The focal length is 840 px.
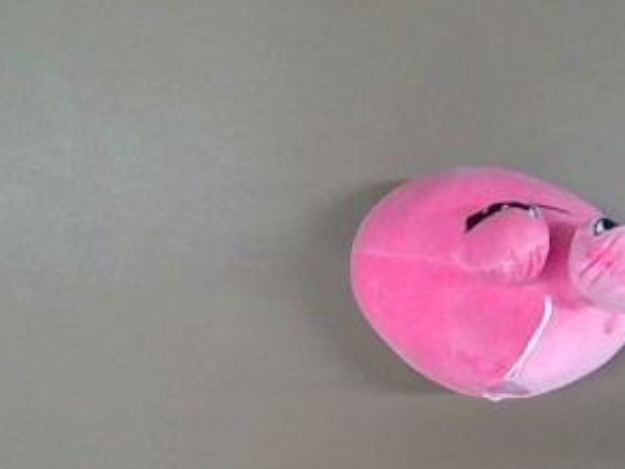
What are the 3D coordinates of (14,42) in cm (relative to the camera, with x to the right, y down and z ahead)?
(-21.9, -14.0, 63.6)

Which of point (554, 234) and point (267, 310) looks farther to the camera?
point (267, 310)

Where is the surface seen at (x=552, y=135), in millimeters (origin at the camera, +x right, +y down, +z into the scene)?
(180, -74, 630)

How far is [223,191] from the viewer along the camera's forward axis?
63.3 cm

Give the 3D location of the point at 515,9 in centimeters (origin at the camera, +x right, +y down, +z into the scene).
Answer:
(15.1, -16.6, 63.0)

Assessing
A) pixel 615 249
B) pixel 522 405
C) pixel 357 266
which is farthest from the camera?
pixel 522 405

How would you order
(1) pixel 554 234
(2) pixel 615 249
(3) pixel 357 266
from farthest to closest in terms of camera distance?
(3) pixel 357 266 > (1) pixel 554 234 > (2) pixel 615 249

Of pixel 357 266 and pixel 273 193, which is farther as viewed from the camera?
pixel 273 193

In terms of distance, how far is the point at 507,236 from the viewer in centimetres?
44.0

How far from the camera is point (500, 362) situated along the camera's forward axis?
50.2cm

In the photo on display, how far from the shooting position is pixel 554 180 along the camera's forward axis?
0.630 m

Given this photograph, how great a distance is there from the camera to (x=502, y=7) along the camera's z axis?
2.068ft

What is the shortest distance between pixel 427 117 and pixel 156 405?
297 millimetres

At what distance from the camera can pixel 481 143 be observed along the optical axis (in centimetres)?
63.1

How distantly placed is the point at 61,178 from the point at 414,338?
11.50 inches

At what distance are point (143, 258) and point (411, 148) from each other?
0.711ft

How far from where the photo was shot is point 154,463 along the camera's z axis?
0.634m

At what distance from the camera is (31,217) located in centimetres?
63.6

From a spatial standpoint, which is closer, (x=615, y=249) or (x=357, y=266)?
(x=615, y=249)

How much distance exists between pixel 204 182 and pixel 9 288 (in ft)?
0.548

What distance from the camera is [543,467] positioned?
2.064ft

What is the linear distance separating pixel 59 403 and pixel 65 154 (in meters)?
0.187

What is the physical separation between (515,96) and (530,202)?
0.503 feet
